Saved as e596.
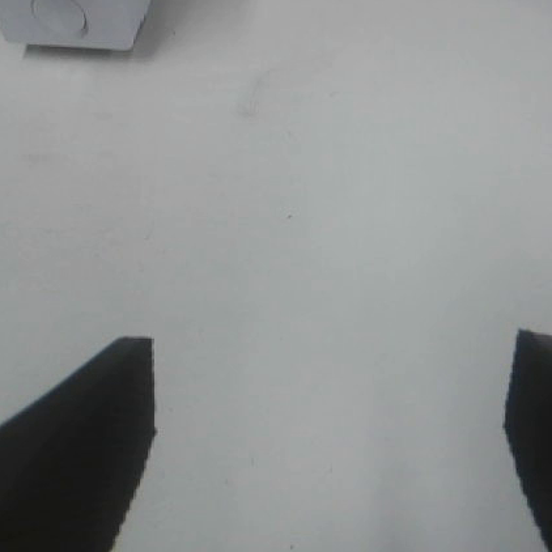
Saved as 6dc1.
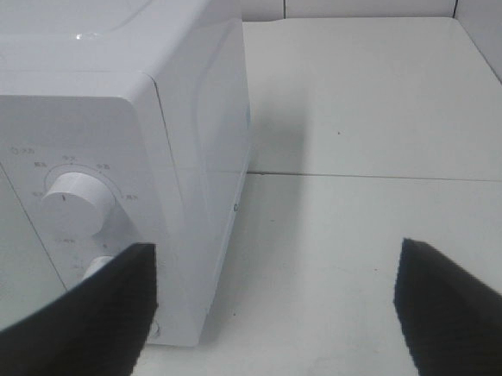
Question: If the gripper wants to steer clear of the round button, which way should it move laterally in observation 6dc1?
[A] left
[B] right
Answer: B

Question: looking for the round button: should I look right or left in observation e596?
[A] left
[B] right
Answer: A

